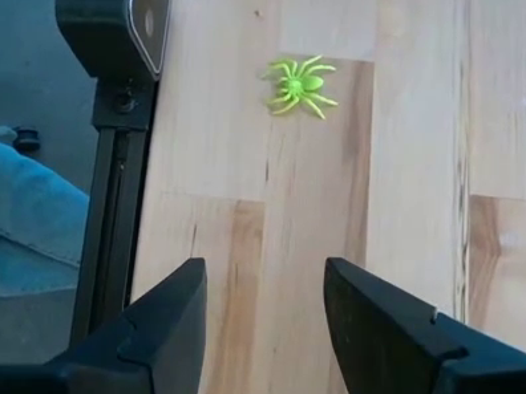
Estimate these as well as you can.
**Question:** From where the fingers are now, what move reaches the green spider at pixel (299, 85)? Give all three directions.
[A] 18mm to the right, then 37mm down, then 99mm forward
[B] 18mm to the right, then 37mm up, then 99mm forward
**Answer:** [B]

